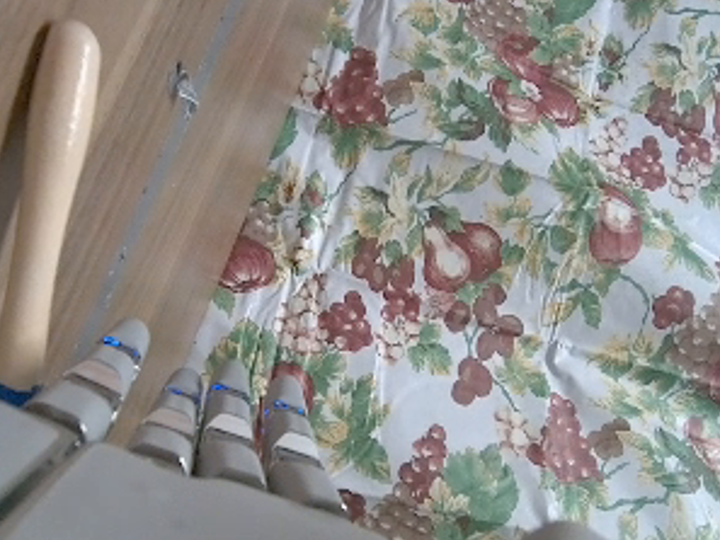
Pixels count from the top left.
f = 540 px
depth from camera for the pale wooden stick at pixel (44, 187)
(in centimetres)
15.6
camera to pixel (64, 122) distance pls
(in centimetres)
15.7
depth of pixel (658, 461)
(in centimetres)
57.5
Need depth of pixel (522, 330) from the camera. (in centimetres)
60.7
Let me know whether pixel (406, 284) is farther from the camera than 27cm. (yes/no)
yes
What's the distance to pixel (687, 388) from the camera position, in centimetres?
62.0
